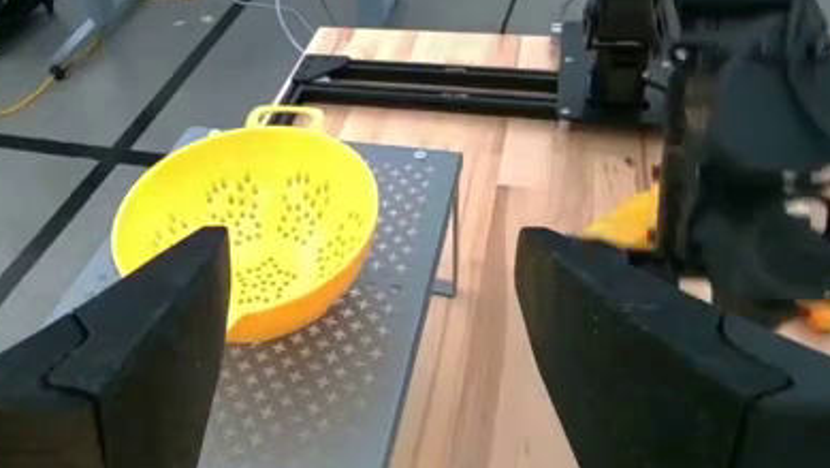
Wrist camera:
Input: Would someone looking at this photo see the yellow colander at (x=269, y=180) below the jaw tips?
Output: no
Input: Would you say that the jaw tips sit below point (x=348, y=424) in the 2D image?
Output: no
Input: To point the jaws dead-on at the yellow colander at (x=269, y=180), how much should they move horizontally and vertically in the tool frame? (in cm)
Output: 4.1 cm left, 12.3 cm down
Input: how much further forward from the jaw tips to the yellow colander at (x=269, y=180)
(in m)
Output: 0.323 m
